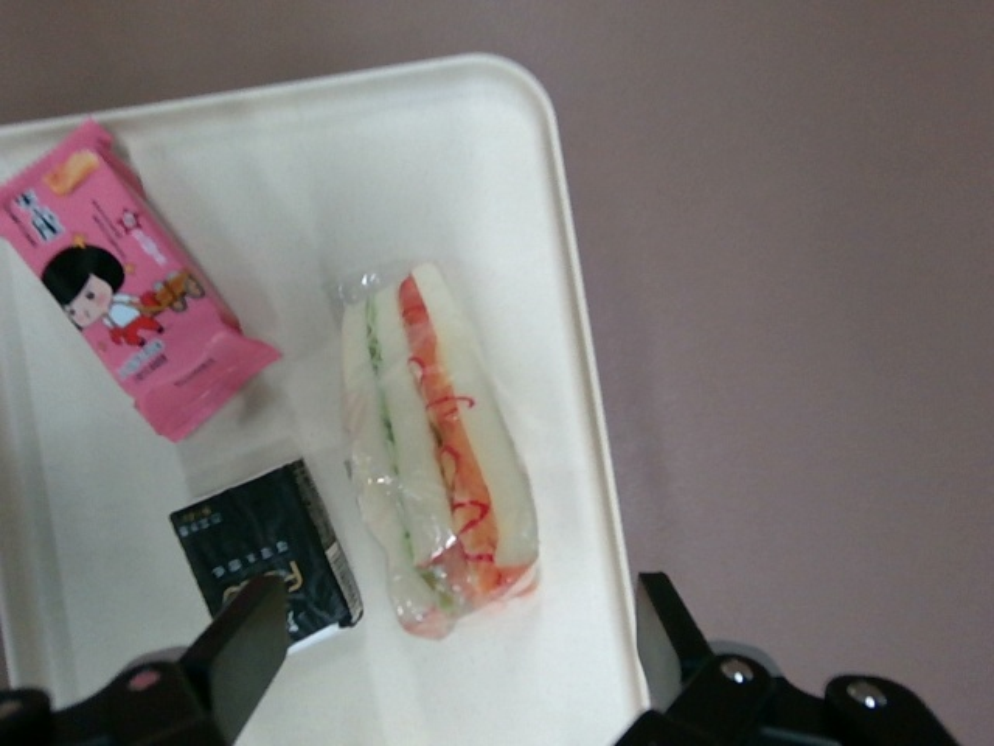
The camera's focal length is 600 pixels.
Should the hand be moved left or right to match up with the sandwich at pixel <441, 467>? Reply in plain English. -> To bring the tool in line with the sandwich at pixel <441, 467>, nudge it left.
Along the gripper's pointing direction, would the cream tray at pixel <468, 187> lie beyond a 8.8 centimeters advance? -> yep
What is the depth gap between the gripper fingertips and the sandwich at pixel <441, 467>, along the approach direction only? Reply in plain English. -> In the pointing direction, the distance still to close between the jaws and the sandwich at pixel <441, 467> is 5.9 centimeters.
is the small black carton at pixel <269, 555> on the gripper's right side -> nope
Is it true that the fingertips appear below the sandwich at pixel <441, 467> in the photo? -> Yep.
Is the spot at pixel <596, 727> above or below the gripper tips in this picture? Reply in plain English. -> The spot at pixel <596, 727> appears below the gripper tips in the picture.
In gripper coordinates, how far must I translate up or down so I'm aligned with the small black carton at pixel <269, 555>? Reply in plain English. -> The up/down offset of the small black carton at pixel <269, 555> from the tool axis, in the end effector's frame, is 2.9 centimeters down.
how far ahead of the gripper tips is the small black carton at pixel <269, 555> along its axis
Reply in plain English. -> The approach depth from the fingertips to the small black carton at pixel <269, 555> is about 7.8 centimeters.
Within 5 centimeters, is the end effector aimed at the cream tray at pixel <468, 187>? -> nope
